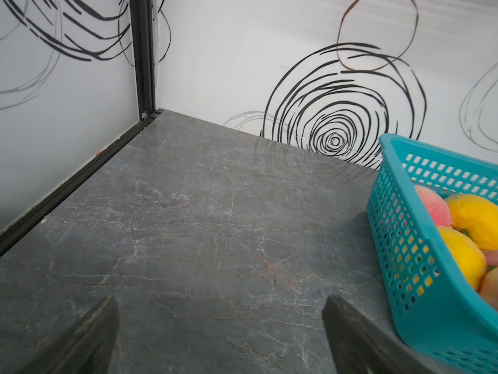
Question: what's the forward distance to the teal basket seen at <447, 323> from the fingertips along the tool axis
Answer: Estimated 3.5 cm.

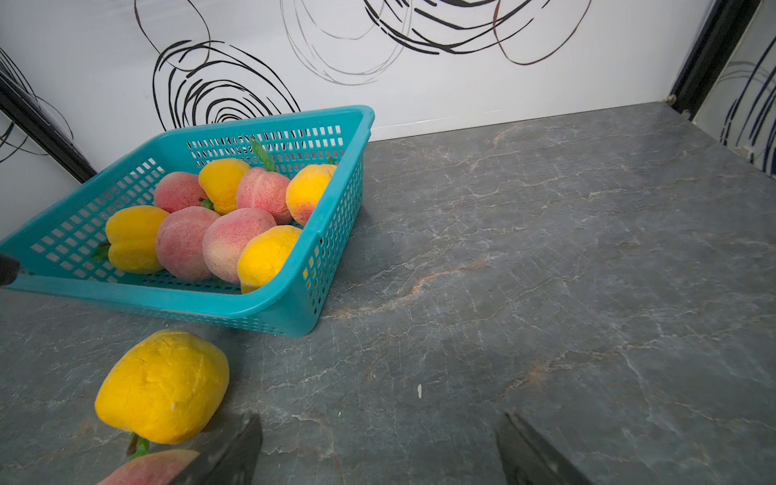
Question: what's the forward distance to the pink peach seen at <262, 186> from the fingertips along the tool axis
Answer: Estimated 25.0 cm.

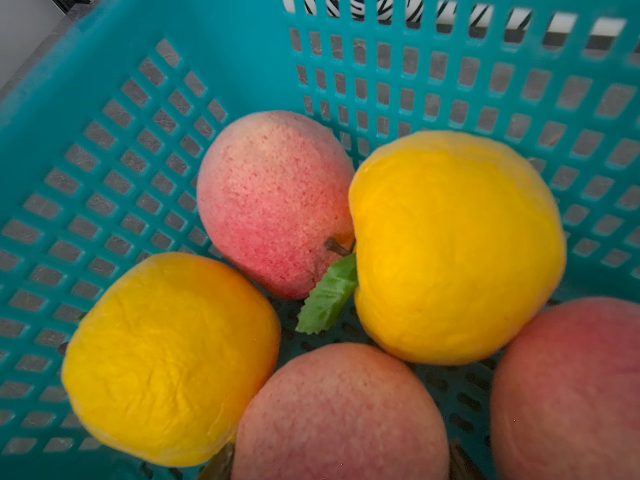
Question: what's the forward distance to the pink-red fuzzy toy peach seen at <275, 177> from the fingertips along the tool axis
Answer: Estimated 4.6 cm.

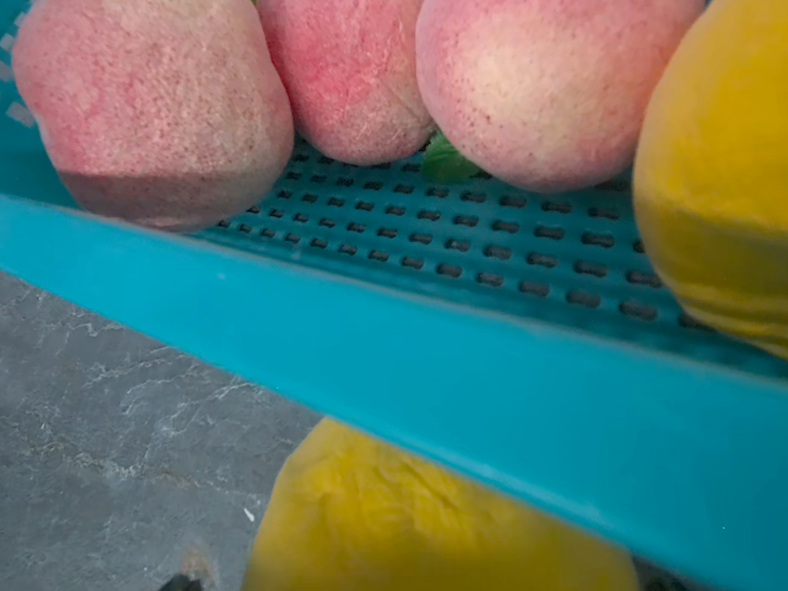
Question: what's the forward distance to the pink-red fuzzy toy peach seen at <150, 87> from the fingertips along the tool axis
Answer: Estimated 7.2 cm.

